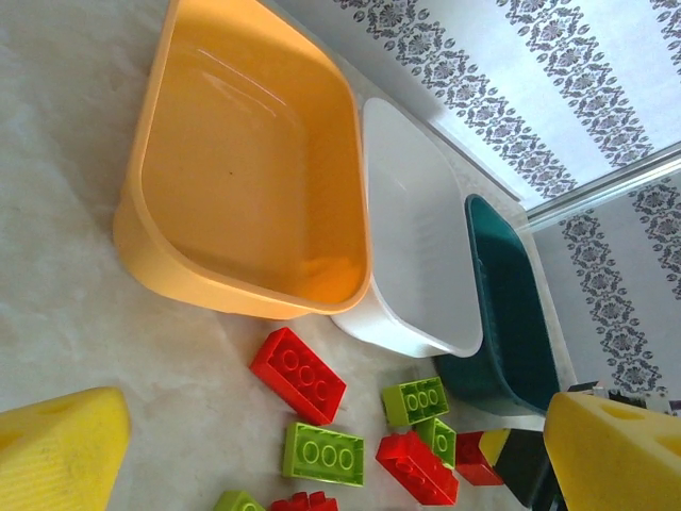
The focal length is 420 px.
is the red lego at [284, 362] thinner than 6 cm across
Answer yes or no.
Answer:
yes
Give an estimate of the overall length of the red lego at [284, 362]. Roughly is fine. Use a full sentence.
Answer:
Lengthwise, the red lego at [284, 362] comes in at around 7 cm.
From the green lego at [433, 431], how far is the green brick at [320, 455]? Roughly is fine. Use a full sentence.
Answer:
The Euclidean distance from the green lego at [433, 431] to the green brick at [320, 455] measures 12 cm.
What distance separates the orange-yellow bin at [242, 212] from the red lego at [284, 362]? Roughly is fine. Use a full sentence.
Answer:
The orange-yellow bin at [242, 212] and the red lego at [284, 362] are 12 cm apart.
